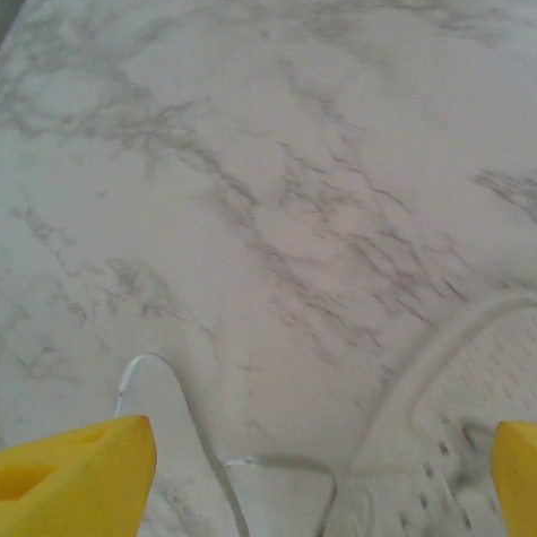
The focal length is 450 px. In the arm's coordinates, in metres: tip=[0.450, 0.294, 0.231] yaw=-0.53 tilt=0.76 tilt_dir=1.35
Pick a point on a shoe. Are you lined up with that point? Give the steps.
Shoe: pixel (505, 362)
Going straight down, the gripper lands at: (407, 417)
Gap right in the picture ~ 0.053 m
Gap up in the picture ~ 0.028 m
Picture right, in the arm's axes = (cos(yaw), sin(yaw)) = (cos(-0.53), sin(-0.53)) = (0.863, -0.506)
Picture up, in the arm's axes = (-sin(yaw), cos(yaw)) = (0.506, 0.863)
Move = gap right * picture right + gap up * picture up = 0.053 * (0.863, -0.506) + 0.028 * (0.506, 0.863) = (0.060, -0.003) m
New position = tip + move = (0.450, 0.294) + (0.060, -0.003) = (0.510, 0.291) m
Length of the move = sqrt(0.060**2 + (-0.003)**2) = 0.060 m
Lined up (within 0.02 m)? 0.060 >= 0.02, so no
